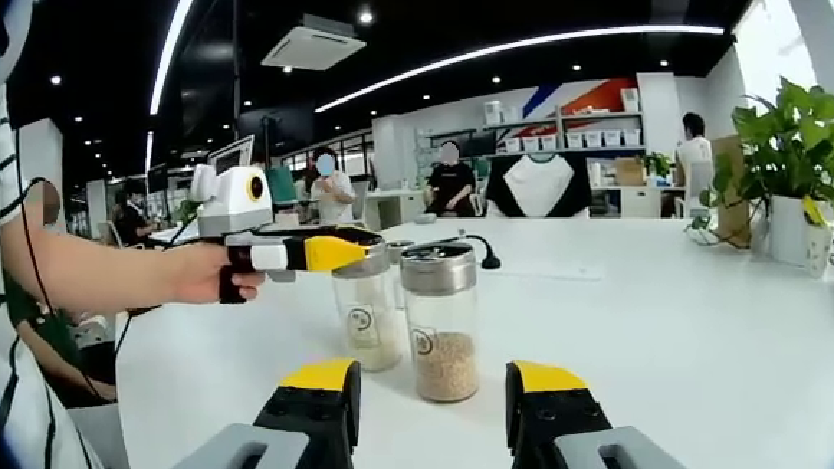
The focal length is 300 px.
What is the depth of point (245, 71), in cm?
306.3
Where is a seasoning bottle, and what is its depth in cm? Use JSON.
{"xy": [437, 271], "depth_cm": 19.2}
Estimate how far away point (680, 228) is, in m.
0.662
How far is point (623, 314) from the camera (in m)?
0.302
